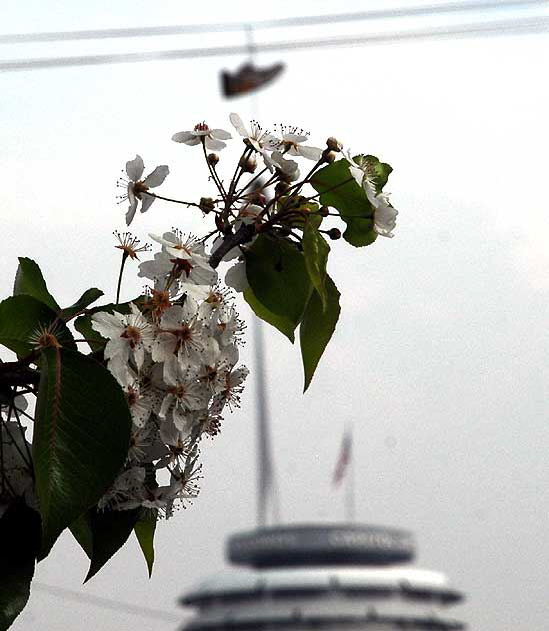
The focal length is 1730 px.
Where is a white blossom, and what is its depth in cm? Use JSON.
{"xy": [373, 196], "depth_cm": 73.7}
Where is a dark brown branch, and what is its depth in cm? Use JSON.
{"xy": [232, 243], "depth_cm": 73.1}
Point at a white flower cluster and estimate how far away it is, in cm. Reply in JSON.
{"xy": [172, 373], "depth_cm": 67.7}
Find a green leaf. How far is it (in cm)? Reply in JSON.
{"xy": [75, 438], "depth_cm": 65.5}
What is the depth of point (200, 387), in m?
0.682
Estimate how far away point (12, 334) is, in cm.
71.7
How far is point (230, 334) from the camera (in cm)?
70.8
